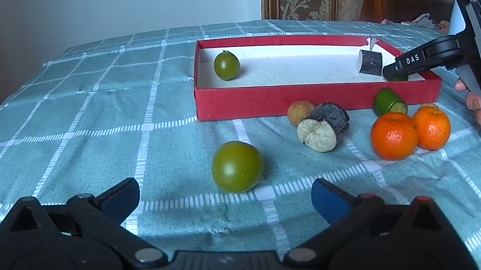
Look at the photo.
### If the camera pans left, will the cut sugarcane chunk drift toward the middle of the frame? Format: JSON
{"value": "no"}

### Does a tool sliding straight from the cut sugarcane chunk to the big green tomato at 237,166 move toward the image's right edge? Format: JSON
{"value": "no"}

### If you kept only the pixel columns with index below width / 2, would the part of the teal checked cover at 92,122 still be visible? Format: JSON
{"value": "yes"}

